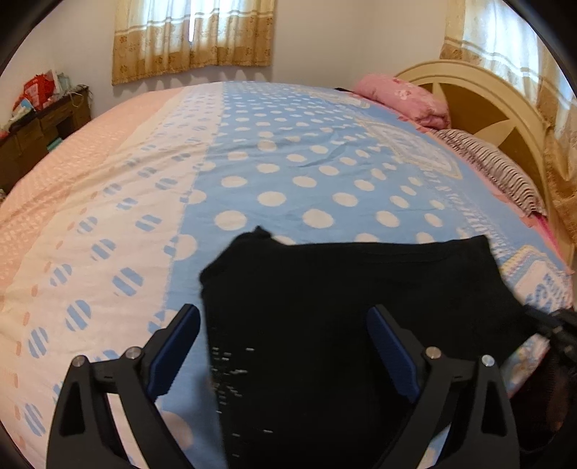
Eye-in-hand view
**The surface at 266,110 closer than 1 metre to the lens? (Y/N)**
Y

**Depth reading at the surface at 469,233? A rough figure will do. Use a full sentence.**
In this image, the depth of the surface at 469,233 is roughly 0.25 metres.

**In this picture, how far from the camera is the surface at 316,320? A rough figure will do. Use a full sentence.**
The depth of the surface at 316,320 is 0.13 metres.

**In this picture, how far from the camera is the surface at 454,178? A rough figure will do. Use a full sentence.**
The z-distance from the camera to the surface at 454,178 is 0.41 metres.

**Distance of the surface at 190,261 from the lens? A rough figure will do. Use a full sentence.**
From the lens, the surface at 190,261 is about 0.17 metres away.

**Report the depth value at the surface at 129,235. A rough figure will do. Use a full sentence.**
From where the picture was taken, the surface at 129,235 is about 0.18 metres away.

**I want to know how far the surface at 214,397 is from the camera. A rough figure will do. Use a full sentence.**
The camera sees the surface at 214,397 at a depth of 0.11 metres.

